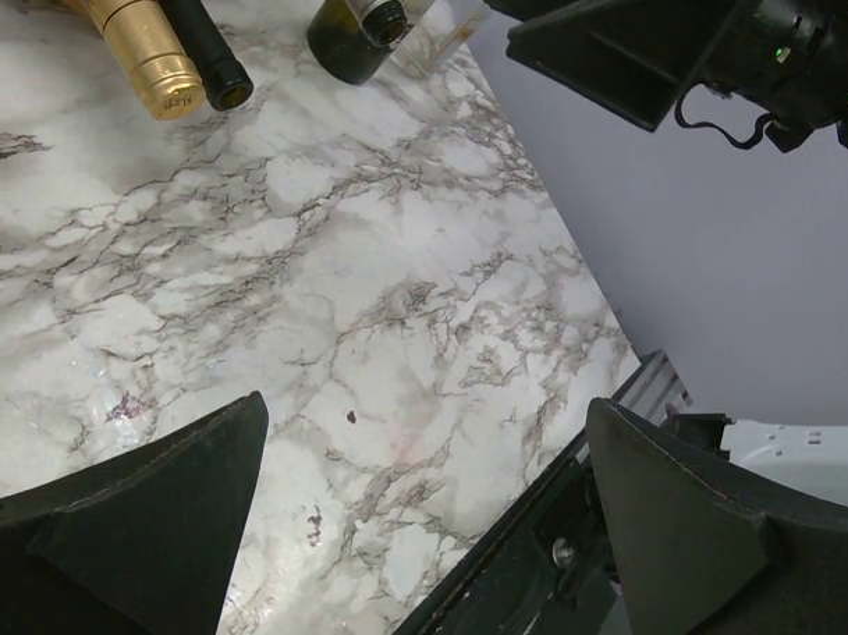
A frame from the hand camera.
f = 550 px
Q: How far is the bottle at [137, 34] beyond where the jaws currently end, along the gripper axis in cm? Leave out the unit.
A: 17.2
Q: With respect to the gripper, is the bottle at [137, 34] located on the left or on the right?
A: left
